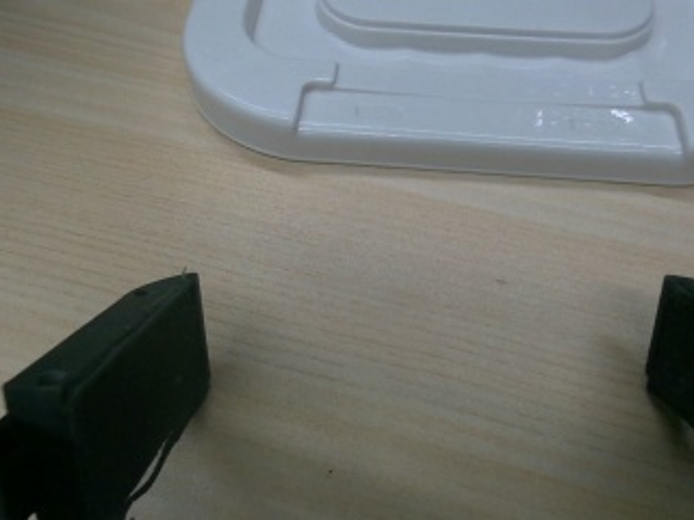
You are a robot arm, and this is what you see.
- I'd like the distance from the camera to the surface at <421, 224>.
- approx. 11.4 centimetres
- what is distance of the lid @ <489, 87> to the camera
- approx. 12.2 centimetres
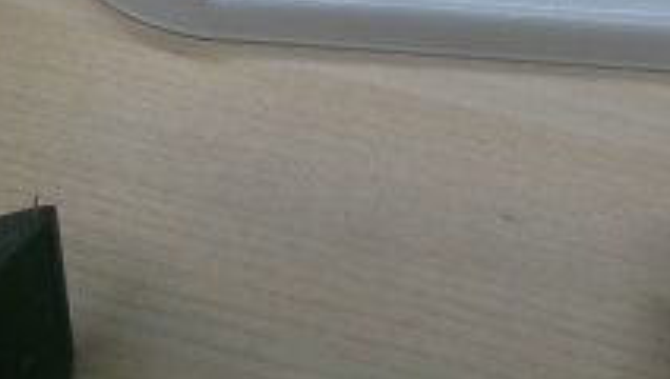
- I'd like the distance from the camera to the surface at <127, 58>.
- approx. 12.1 centimetres
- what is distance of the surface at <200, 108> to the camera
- approx. 11.6 centimetres
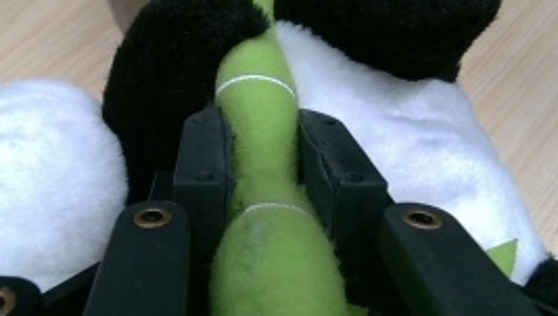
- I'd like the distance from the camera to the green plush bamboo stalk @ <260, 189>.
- approx. 8.9 centimetres
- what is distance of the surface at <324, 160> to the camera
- approx. 8.7 centimetres
